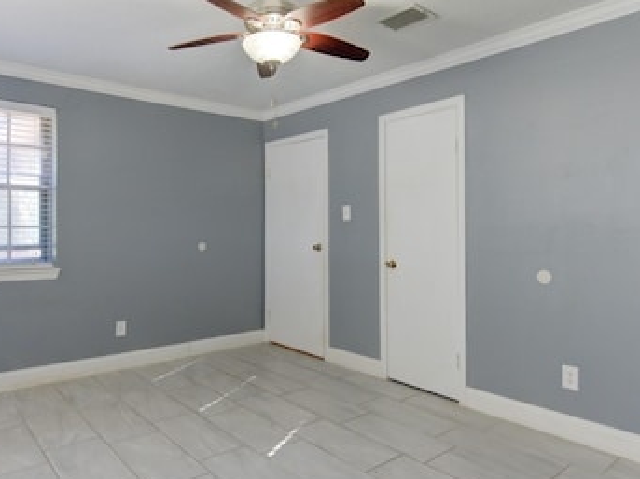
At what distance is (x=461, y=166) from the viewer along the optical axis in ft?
11.4

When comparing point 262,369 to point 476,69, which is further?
point 262,369

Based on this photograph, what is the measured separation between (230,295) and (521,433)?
9.11 ft

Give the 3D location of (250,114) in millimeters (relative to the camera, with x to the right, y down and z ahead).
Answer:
(-747, -1314, 4923)

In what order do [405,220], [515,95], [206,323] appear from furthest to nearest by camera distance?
[206,323], [405,220], [515,95]

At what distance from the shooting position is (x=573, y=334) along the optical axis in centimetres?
301

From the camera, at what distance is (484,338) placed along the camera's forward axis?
3.40 m

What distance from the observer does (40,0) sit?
2440mm

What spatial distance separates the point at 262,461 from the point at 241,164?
3.06 m

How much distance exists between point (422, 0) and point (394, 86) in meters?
1.23

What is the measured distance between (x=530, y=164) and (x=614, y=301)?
3.00ft

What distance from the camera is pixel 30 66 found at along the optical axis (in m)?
3.39

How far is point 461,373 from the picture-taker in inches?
139

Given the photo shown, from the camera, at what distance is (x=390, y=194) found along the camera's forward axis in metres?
3.94

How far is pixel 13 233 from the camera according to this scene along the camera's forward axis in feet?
11.2

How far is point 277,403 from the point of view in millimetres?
3388

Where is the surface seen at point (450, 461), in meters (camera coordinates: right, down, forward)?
(0.66, 1.16, 2.69)

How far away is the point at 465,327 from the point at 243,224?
7.90ft

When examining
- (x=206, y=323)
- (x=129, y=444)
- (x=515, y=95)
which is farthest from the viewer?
(x=206, y=323)

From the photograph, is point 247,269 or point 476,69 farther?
point 247,269

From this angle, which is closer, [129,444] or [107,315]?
[129,444]

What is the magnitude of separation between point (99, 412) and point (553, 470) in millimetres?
2641

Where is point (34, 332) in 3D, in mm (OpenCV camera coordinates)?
(-2201, 712, 3514)
